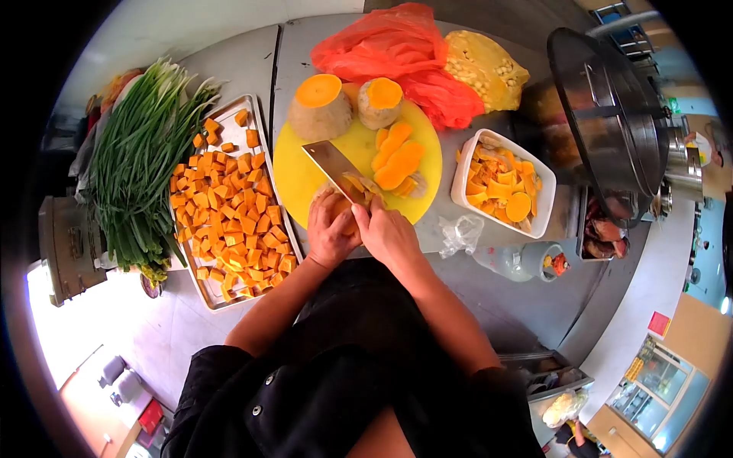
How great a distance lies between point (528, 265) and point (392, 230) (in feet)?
3.12

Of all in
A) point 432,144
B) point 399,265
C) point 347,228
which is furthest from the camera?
point 432,144

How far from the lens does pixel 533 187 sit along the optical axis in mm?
594

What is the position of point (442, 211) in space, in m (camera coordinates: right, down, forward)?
(0.159, -0.091, 0.633)

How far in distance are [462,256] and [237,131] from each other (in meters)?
1.46

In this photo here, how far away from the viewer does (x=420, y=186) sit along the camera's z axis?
56.5 centimetres

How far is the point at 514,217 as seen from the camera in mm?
576

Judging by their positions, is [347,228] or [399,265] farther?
[347,228]

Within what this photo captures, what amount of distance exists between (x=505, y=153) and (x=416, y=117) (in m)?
0.26

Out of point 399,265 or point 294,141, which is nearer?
point 399,265

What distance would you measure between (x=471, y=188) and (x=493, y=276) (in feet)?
4.12

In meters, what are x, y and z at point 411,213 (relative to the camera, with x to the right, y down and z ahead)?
(0.068, -0.075, 0.581)

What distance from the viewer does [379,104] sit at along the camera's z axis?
417 millimetres

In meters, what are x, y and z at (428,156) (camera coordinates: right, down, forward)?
(0.111, -0.220, 0.555)

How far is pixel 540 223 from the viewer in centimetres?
60.1

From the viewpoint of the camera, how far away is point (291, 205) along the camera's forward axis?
528 mm

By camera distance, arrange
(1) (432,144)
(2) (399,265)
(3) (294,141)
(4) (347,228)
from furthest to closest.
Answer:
1. (1) (432,144)
2. (3) (294,141)
3. (4) (347,228)
4. (2) (399,265)

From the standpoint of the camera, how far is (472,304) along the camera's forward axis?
1.75m

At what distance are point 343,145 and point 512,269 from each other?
1.01 metres

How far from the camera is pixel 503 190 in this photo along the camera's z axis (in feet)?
1.77

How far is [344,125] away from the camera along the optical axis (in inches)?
19.10

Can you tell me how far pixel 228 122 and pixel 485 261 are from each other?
1.35m

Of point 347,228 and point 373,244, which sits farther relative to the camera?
point 347,228
